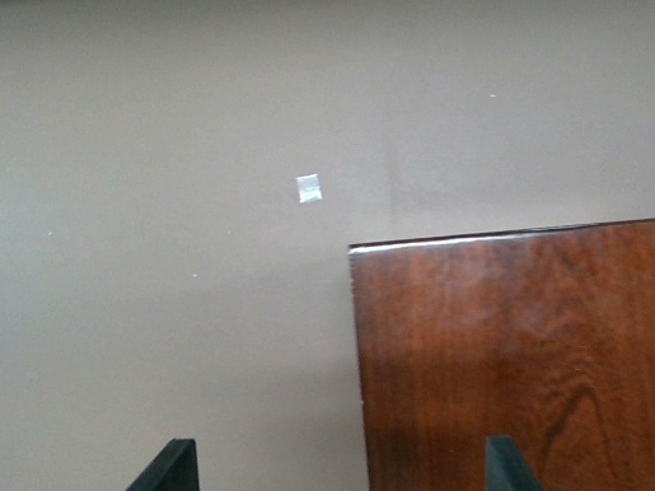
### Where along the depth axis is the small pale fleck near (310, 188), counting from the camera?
Roughly 56.6 cm from the viewpoint.

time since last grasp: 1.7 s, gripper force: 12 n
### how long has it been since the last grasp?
1.7 s

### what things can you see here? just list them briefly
wooden board, small silvery square, grey surface, two dark gripper fingers

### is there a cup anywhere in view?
no, no cup

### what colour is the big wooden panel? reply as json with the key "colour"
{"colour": "reddish brown"}

